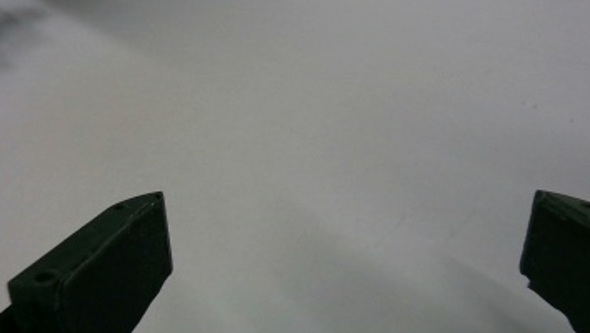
**I'd like the distance from the camera to point (52,200). In inches, please.**
~7.5 inches

**What depth does the camera see point (305,218) at? In inches, please.**
~5.7 inches

**Work out how far point (555,175) is from the camera's viewpoint. In inches, please.**
~5.1 inches

**Tell me how far into the scene point (382,54) sits, measured from the camera. In inches, please.**
~8.0 inches

